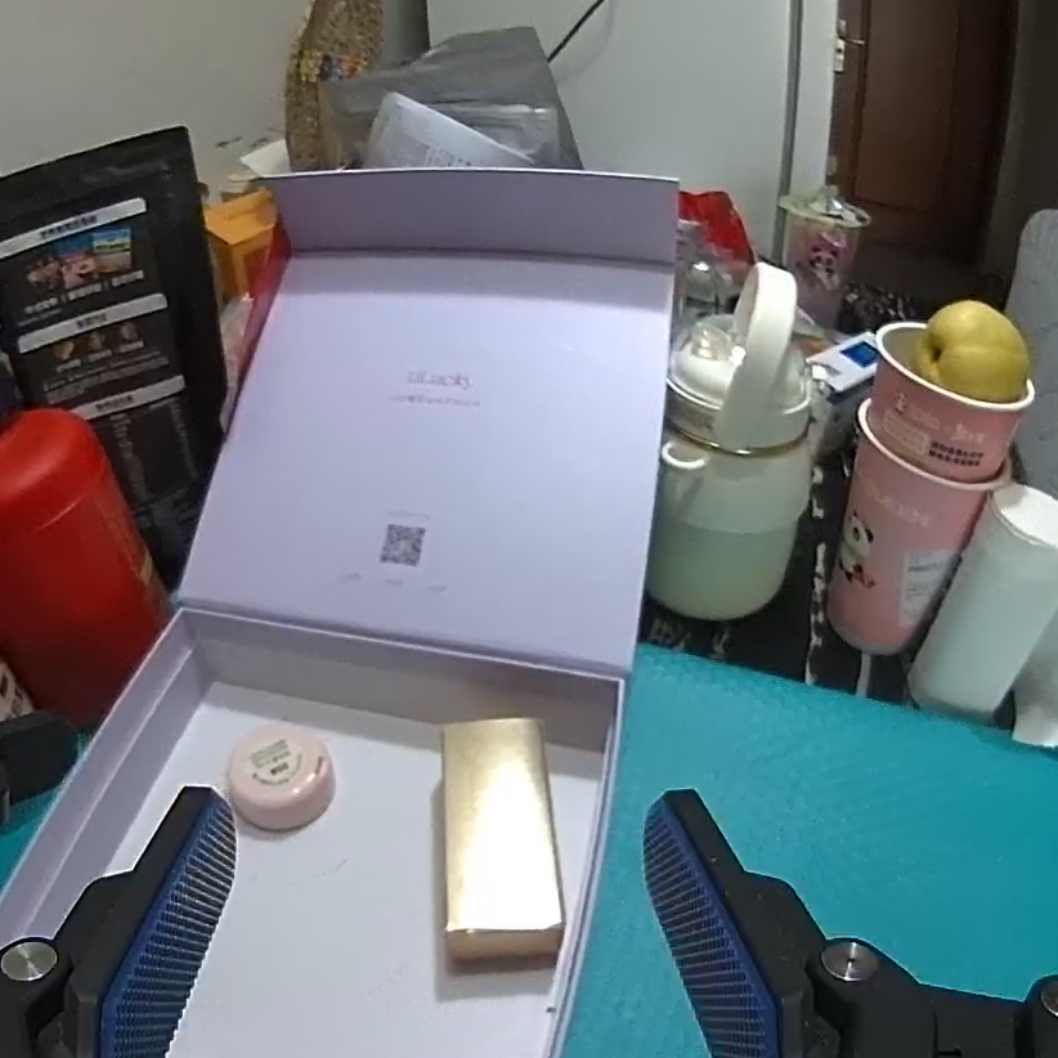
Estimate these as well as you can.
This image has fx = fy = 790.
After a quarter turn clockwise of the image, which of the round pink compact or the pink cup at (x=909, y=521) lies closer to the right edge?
the pink cup
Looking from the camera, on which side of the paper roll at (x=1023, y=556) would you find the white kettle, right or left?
left
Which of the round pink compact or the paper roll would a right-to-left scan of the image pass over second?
the round pink compact
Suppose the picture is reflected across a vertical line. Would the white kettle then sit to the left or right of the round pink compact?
left
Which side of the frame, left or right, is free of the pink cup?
left
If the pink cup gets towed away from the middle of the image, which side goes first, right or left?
right
